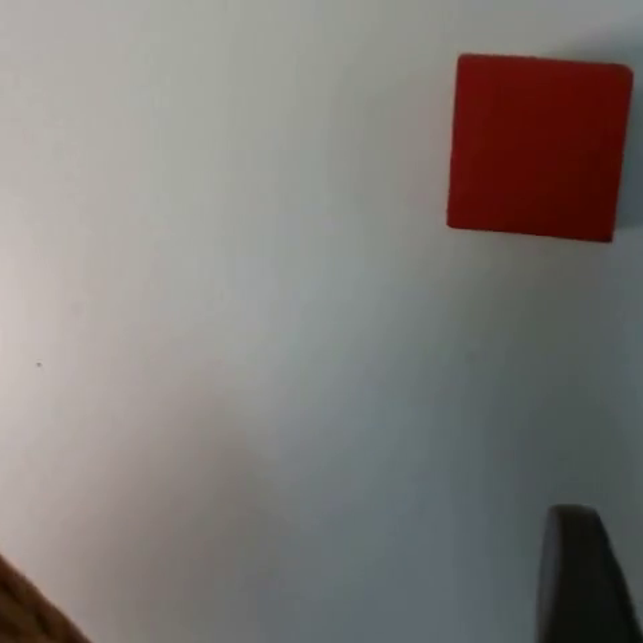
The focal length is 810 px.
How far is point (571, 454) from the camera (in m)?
0.30
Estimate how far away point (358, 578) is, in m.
0.33
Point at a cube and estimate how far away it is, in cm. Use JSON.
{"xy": [539, 146], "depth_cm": 23.2}
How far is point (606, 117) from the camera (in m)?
0.23
